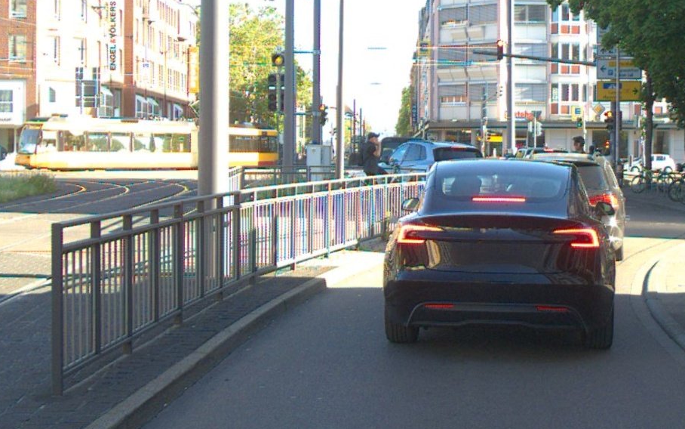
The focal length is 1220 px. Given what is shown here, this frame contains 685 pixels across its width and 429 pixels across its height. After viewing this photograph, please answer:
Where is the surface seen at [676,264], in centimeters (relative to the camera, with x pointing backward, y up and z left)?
(-1610, -65, -447)

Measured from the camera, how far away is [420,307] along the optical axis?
29.7 feet

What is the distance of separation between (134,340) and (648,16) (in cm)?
2616

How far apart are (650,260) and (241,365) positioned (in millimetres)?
9234

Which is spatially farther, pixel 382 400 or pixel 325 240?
pixel 325 240

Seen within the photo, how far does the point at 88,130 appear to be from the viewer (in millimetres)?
78993

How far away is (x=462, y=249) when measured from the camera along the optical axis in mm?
8987

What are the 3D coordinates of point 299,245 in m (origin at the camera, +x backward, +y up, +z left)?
(-14.32, -0.33, 0.49)

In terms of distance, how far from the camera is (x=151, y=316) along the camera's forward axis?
905cm

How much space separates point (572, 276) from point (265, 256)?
16.0 feet

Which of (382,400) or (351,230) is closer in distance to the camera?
(382,400)

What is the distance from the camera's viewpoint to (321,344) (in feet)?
31.9

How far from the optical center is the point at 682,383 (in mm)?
8169

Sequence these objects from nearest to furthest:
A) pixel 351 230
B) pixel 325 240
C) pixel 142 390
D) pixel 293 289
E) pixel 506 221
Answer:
1. pixel 142 390
2. pixel 506 221
3. pixel 293 289
4. pixel 325 240
5. pixel 351 230

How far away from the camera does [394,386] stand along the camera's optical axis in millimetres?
8193

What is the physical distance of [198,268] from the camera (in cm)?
1042

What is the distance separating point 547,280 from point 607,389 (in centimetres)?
118

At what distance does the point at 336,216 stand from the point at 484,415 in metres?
8.67

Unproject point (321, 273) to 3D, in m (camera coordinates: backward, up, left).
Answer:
(-13.76, -0.63, 0.22)

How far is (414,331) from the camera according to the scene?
9.71m

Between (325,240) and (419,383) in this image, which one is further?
(325,240)

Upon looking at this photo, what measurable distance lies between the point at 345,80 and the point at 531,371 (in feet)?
28.8

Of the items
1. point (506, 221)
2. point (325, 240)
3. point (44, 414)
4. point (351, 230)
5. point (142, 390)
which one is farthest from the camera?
point (351, 230)
